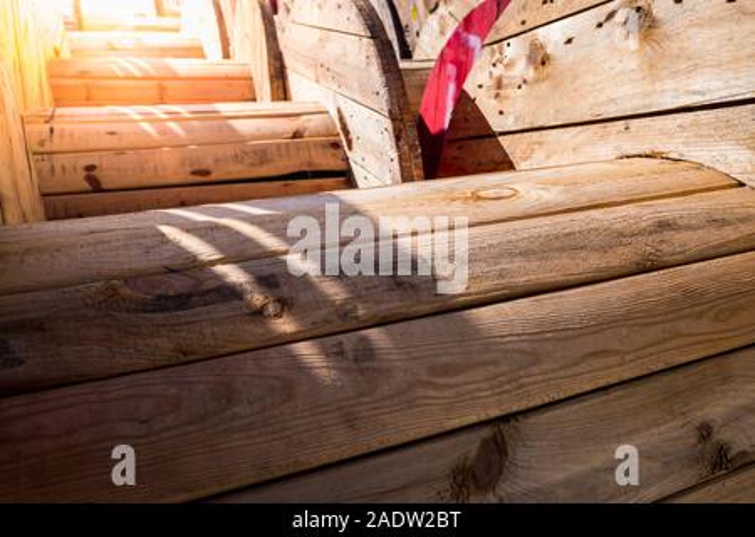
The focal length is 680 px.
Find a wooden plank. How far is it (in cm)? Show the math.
Location: (185, 165)
Endpoints: (41, 175), (343, 155)
Size in the image = sqrt((343 - 41)^2 + (175 - 155)^2) = 303 px
Real size: about 87.0 cm
Distance = focal length * real size / size in the image = 680 * 87.0 / 303 = 195.2 cm
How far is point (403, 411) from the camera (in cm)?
99.0
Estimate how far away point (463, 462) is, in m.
0.986
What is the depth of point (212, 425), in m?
0.945
